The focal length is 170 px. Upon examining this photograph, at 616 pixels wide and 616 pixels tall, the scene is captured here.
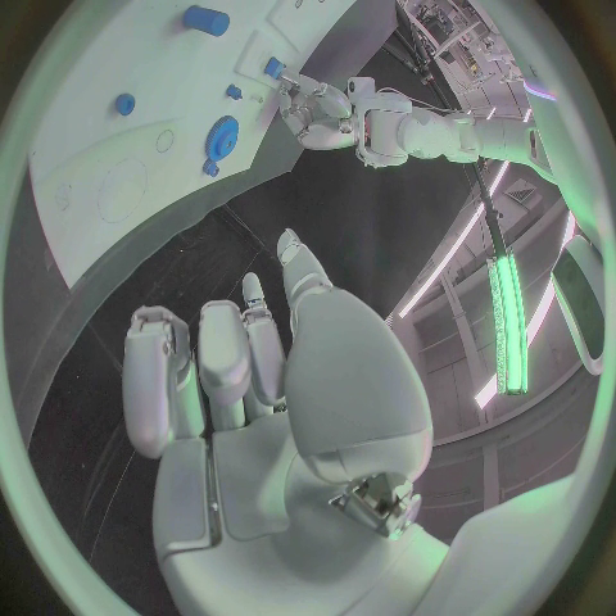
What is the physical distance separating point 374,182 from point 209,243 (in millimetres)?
881

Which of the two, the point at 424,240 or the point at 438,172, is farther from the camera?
the point at 424,240

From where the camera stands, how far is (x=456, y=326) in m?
2.01

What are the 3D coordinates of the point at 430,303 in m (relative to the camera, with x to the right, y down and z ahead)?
(2.230, -0.056, 2.502)

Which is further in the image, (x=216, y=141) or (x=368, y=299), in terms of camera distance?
(x=368, y=299)

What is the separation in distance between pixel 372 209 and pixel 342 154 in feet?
0.94

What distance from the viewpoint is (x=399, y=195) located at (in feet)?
2.52

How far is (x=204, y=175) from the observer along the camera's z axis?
0.751ft

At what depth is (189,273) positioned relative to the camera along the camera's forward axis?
70.4 cm

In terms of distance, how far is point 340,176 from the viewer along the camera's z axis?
2.468 feet

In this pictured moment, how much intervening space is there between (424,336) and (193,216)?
10.580ft

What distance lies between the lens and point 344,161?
2.323ft

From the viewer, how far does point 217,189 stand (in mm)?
300

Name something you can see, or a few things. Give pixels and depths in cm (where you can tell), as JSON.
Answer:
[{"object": "disc", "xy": [225, 135], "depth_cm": 18.6}, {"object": "board", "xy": [91, 168]}]

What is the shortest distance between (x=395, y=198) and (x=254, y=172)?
0.76m

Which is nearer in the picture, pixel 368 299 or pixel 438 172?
pixel 438 172

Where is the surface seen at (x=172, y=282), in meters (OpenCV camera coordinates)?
(-0.574, -0.088, 0.647)

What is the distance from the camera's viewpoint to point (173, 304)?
2.085 feet
